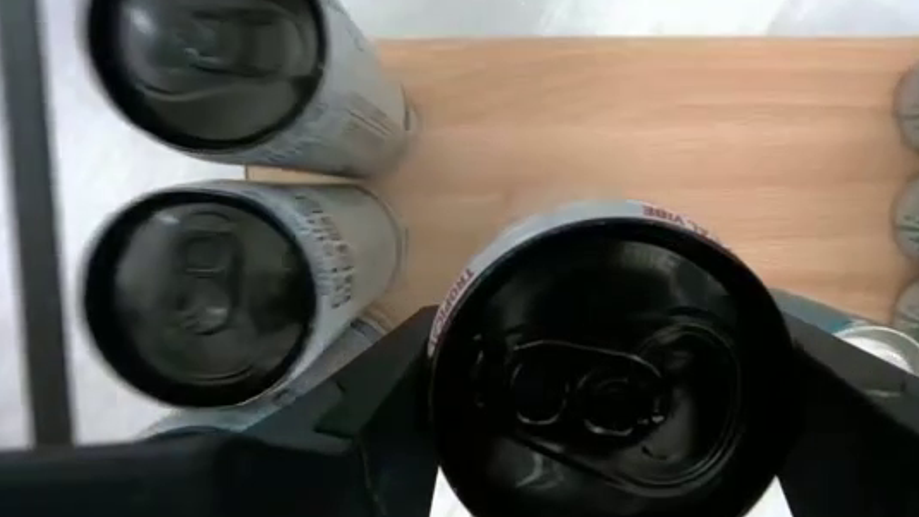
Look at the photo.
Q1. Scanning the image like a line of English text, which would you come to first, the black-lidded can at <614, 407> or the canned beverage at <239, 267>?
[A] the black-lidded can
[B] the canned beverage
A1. B

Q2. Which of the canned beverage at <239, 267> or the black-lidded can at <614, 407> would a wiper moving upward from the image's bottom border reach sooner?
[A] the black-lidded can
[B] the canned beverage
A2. A

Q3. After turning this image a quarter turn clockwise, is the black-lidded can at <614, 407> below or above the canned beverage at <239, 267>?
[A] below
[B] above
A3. A

